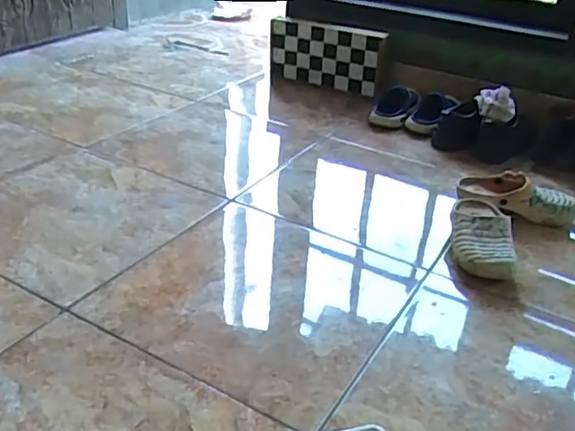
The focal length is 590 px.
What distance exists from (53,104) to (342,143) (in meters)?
0.750

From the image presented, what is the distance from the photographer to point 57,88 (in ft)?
5.290

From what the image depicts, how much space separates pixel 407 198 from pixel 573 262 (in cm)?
92.6

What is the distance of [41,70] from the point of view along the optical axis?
173.8 cm

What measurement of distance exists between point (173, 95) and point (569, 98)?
3.363 feet

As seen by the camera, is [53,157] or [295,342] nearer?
[295,342]

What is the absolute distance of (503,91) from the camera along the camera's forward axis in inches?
53.15

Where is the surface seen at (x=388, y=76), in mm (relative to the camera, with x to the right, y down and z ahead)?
(279, -385, 1634)

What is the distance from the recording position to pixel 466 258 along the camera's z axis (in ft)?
3.122

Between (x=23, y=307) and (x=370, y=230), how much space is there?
1347 millimetres

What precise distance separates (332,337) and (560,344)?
0.324 metres

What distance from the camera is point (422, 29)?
1571mm

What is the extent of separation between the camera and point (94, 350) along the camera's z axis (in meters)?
0.776

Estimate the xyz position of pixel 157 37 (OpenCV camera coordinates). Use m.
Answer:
(-0.486, -0.667, 2.209)

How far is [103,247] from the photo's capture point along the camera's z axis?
985 millimetres

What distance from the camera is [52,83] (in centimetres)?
164.5

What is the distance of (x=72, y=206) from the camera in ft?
3.573

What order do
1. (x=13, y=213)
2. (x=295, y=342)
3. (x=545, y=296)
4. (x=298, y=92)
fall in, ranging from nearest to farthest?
1. (x=295, y=342)
2. (x=545, y=296)
3. (x=13, y=213)
4. (x=298, y=92)

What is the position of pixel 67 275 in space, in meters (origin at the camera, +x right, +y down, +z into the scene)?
(-0.340, 0.093, 0.912)

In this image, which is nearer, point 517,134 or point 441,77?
point 517,134

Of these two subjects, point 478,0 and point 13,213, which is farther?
point 478,0

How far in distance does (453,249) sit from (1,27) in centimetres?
155.1

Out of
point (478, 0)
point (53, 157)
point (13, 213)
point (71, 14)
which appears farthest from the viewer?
point (71, 14)
